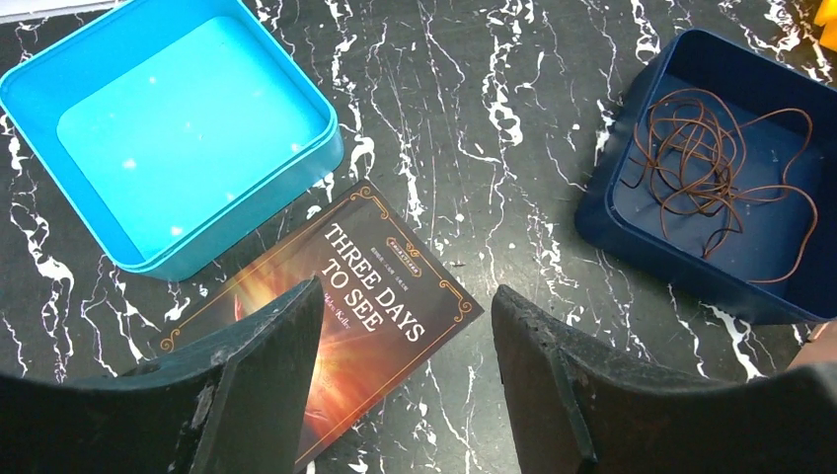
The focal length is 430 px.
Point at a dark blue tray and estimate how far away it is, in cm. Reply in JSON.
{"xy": [702, 61], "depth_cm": 36.2}
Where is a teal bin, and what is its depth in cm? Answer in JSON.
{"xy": [173, 118], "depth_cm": 36.1}
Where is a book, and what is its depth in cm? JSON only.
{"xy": [399, 306], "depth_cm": 32.5}
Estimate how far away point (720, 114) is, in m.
0.385
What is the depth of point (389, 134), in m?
0.370
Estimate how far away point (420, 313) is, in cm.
32.3
